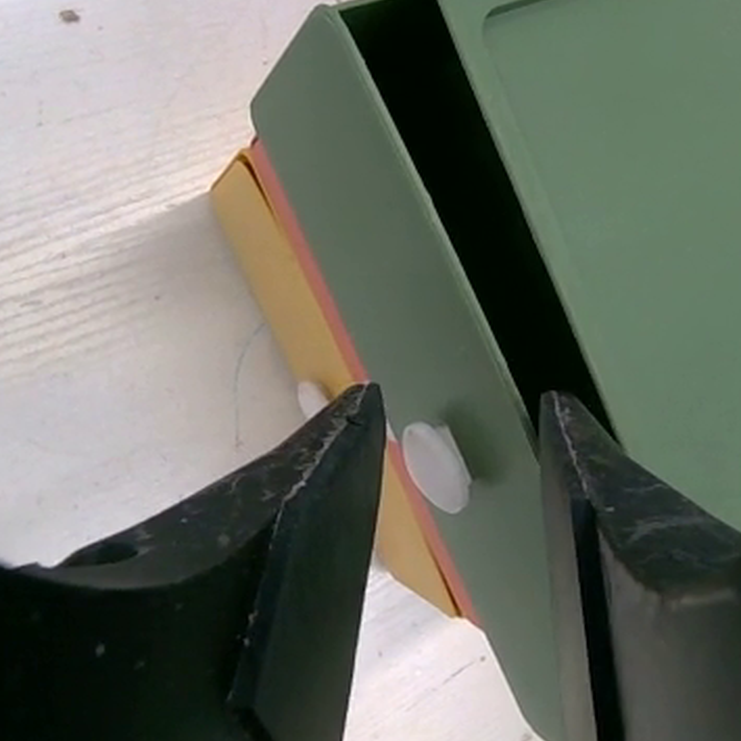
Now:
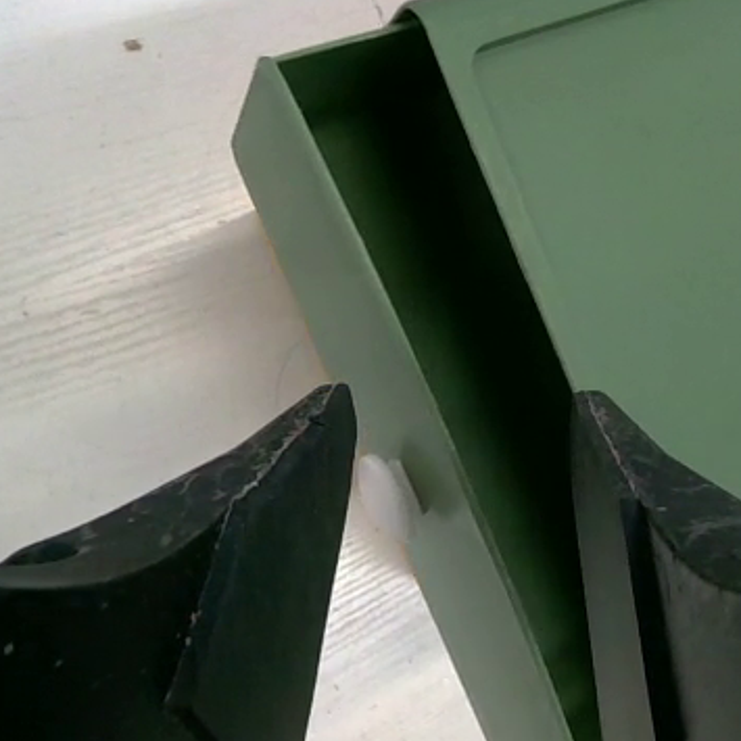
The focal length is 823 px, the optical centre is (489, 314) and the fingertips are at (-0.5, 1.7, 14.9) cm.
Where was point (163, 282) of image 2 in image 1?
[111, 270]
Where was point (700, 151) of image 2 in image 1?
[705, 124]
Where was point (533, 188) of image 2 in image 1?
[545, 162]
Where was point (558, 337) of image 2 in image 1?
[575, 319]
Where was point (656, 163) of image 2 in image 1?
[664, 136]
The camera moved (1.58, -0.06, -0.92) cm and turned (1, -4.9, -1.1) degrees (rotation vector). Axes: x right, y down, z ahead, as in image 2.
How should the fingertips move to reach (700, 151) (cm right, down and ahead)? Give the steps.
In image 1: (705, 124)
Lens distortion: small
Corrected for the turn = (705, 124) rotated by (-1, 4.9, 1.1) degrees = (785, 139)
Parallax in x = 785 - 700 = 85 px
Pixels from centre = 785 - 489 = 296 px
Depth = (focal length * move right - pixels from centre * move ahead) / parallax = (823 * 1.58 - 296 * (-0.92)) / 85 = (1300.34 - (-272.32)) / 85 = 1572.66 / 85 = 18.5 cm
Right of the camera = (x - centre x) * depth / focal length = (700 - 489) * 18.5 / 823 = 4.7 cm
Down from the camera = (y - centre y) * depth / focal length = (151 - 314) * 18.5 / 823 = -3.7 cm
Offset = (right, down, depth) - fingertips = (4.7, -3.7, 18.5) - (-0.5, 1.7, 14.9) = (5.2, -5.4, 3.6) cm
Between the fingers? no
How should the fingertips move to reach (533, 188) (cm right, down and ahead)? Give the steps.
In image 1: (545, 162)
Lens distortion: small
Corrected for the turn = (545, 162) rotated by (-1, 4.9, 1.1) degrees = (619, 177)
Parallax in x = 619 - 533 = 86 px
Pixels from centre = 619 - 489 = 130 px
Depth = (focal length * move right - pixels from centre * move ahead) / parallax = (823 * 1.58 - 130 * (-0.92)) / 86 = (1300.34 - (-119.6)) / 86 = 1419.94 / 86 = 16.5 cm
Right of the camera = (x - centre x) * depth / focal length = (533 - 489) * 16.5 / 823 = 0.9 cm
Down from the camera = (y - centre y) * depth / focal length = (188 - 314) * 16.5 / 823 = -2.5 cm
Offset = (right, down, depth) - fingertips = (0.9, -2.5, 16.5) - (-0.5, 1.7, 14.9) = (1.4, -4.2, 1.6) cm
Between the fingers? no
